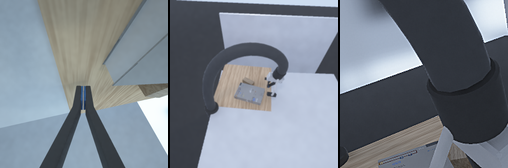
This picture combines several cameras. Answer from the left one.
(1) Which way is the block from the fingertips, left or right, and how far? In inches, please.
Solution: right by 4.5 inches
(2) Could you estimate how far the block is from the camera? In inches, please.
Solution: 5.0 inches
